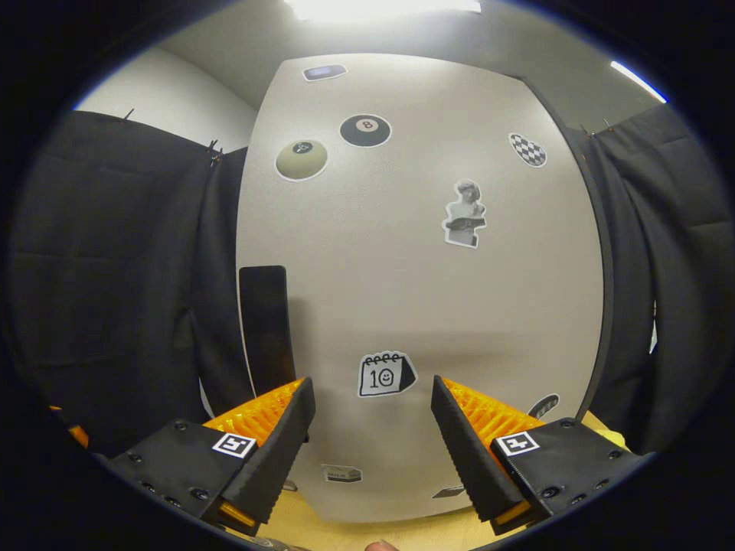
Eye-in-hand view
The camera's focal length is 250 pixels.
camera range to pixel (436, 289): 18 cm
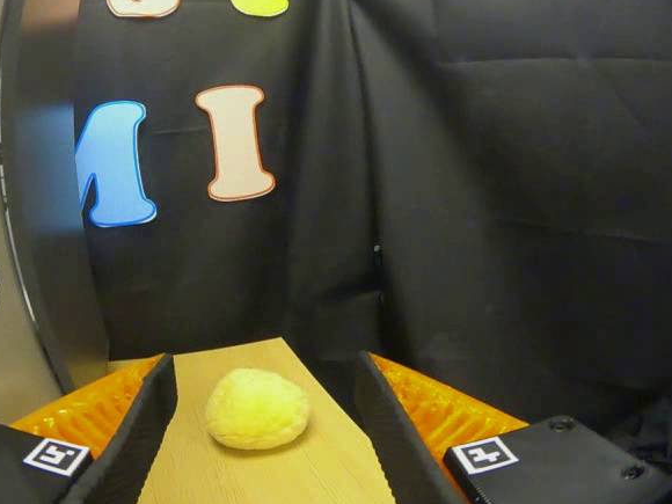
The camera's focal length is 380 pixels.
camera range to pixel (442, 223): 84 cm
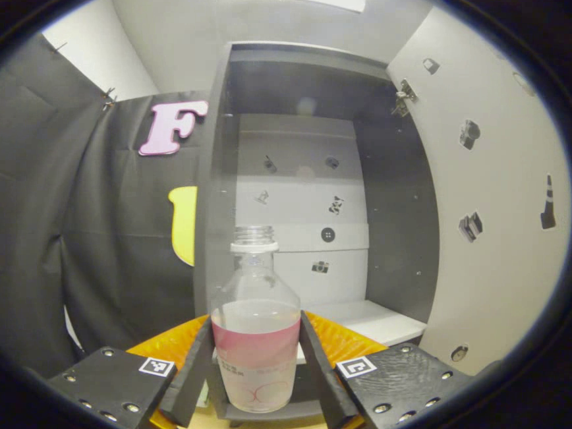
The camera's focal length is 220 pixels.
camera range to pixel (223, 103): 30 cm
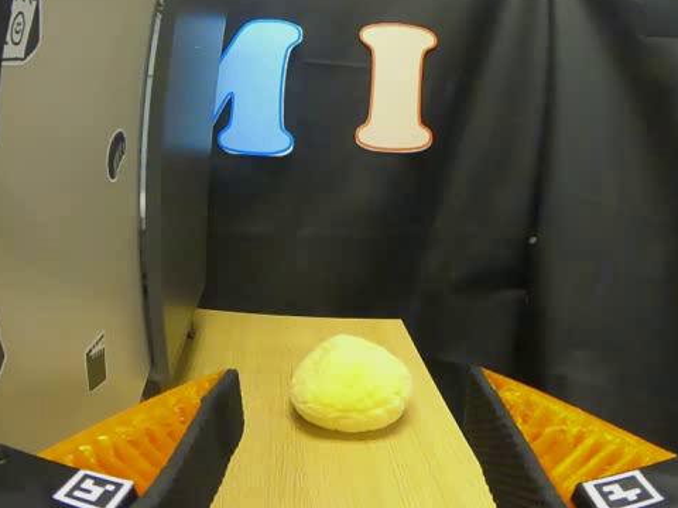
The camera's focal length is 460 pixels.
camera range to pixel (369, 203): 92 cm
